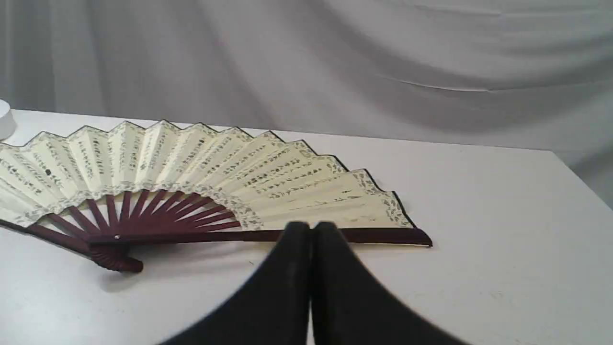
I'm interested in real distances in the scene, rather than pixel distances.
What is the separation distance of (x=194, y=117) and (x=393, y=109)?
2.031ft

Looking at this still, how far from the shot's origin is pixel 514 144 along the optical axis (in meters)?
1.395

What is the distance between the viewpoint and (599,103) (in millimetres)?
1326

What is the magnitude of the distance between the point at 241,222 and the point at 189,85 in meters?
0.943

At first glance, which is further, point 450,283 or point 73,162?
point 73,162

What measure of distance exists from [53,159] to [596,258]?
0.635m

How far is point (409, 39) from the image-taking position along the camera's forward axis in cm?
124.5

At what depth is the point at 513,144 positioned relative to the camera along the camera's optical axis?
1.396 metres

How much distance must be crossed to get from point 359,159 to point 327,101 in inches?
28.99

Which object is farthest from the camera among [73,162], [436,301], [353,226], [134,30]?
[134,30]

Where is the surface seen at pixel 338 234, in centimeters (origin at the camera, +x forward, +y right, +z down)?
(10.6, 0.7, 2.2)

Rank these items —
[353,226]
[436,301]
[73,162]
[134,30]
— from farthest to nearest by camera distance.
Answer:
[134,30]
[73,162]
[353,226]
[436,301]

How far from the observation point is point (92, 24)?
123.0 cm

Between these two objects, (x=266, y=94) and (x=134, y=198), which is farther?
(x=266, y=94)

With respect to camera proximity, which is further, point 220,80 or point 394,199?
point 220,80

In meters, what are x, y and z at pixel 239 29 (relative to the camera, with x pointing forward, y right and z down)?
(1.229, -0.199, -0.329)

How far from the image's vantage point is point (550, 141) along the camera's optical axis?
1388 mm

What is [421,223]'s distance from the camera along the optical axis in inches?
19.14

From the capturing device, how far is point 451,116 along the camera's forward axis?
1356 mm

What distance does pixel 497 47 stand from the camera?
125.8 cm

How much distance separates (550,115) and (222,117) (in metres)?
1.013

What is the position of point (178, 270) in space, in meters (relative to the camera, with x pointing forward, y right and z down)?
(0.402, -0.121, 0.115)

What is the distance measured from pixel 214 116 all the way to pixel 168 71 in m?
0.187
